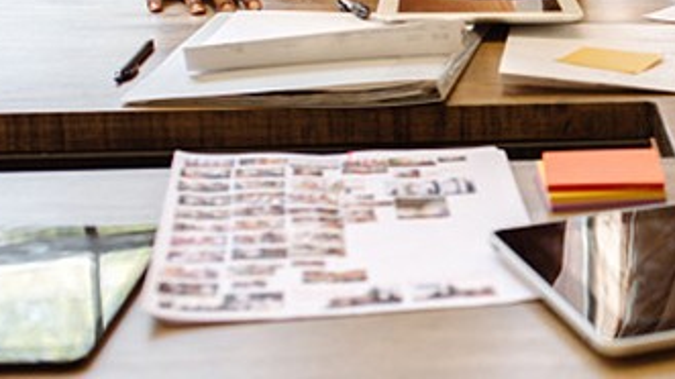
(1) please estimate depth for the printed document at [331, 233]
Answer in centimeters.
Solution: about 104.1cm
